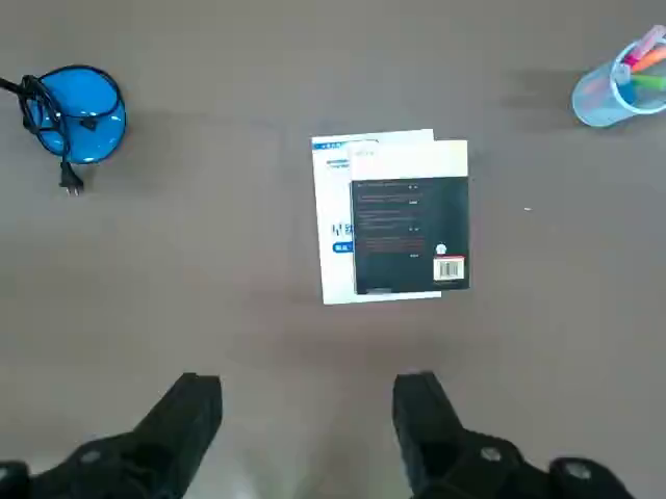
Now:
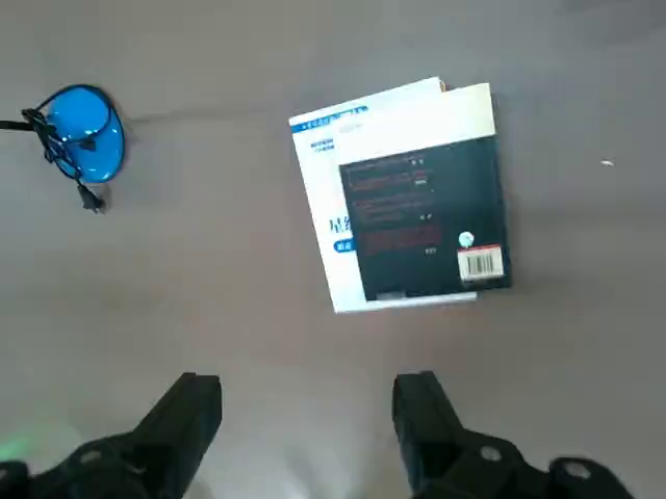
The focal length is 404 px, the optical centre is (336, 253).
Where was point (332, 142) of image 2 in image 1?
[347, 162]
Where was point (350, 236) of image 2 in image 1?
[348, 240]
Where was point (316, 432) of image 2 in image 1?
[278, 426]
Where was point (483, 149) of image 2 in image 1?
[459, 185]
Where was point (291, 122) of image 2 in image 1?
[313, 140]
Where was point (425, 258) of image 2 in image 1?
[409, 261]
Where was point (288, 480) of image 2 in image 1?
[239, 480]
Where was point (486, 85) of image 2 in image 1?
[465, 142]
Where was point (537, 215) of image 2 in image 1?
[482, 240]
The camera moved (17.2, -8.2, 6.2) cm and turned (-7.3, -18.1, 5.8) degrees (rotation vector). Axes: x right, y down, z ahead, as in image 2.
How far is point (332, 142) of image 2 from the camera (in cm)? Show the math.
Same point in image 1: (347, 162)
Lens distortion: small
Without the rotation = (347, 162) rotated by (7.3, 18.1, -5.8) degrees = (470, 91)
Parallax in x = 470 − 332 = 138 px
Pixels from centre = 470 − 336 = 134 px
Depth = (focal length × move right − pixels from centre × move ahead) / parallax = (404 × 17.2 − 134 × 6.2) / 138 = (6948.8 − 830.8) / 138 = 6118 / 138 = 44.3 cm
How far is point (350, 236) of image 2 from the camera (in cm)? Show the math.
Same point in image 1: (348, 240)
Lens distortion: small
Without the rotation = (348, 240) rotated by (7.3, 18.1, -5.8) degrees = (478, 177)
Parallax in x = 478 − 350 = 128 px
Pixels from centre = 478 − 336 = 142 px
Depth = (focal length × move right − pixels from centre × move ahead) / parallax = (404 × 17.2 − 142 × 6.2) / 128 = (6948.8 − 880.4) / 128 = 6068.4 / 128 = 47.4 cm
